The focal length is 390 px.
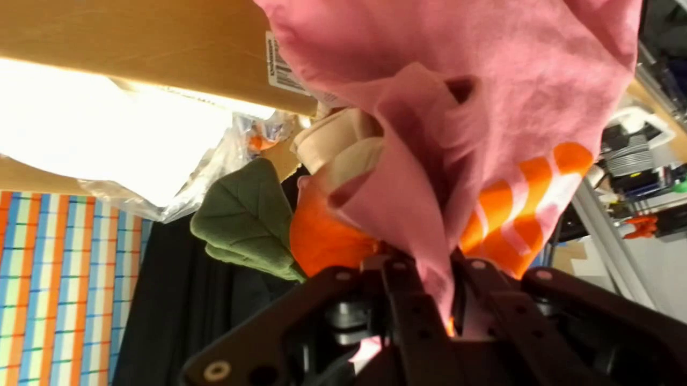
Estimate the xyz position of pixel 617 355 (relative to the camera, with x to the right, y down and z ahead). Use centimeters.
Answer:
(7.0, 4.1, 10.1)

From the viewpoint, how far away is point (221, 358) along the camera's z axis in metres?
0.087

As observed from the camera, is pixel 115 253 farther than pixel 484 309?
Yes

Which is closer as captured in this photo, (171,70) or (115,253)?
(171,70)

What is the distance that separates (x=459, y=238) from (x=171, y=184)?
1.518 feet

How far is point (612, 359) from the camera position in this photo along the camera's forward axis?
0.102 m

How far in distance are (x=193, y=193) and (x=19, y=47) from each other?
0.858 ft

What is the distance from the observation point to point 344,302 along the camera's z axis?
113mm

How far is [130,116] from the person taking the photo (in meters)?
0.405

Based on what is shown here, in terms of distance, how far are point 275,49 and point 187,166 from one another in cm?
19.7

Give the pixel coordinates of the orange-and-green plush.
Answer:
(322, 230)

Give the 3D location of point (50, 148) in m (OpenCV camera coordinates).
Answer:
(-0.320, -0.051, 0.428)

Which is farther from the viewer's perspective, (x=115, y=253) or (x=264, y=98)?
(x=115, y=253)

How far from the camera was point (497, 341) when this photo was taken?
95mm

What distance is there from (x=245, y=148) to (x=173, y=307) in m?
0.337

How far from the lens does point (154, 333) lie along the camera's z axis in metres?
0.654

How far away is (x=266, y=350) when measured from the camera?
8.9 cm

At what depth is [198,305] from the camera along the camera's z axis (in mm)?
692
